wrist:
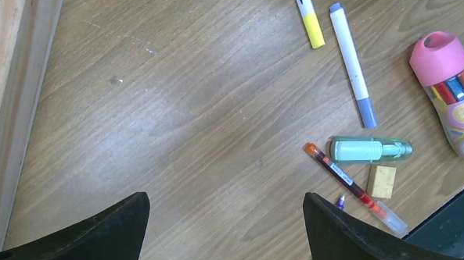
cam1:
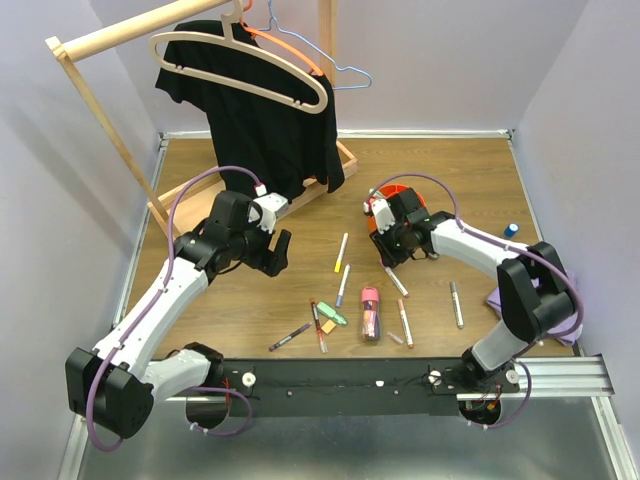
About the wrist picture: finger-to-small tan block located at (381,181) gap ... 217 mm.
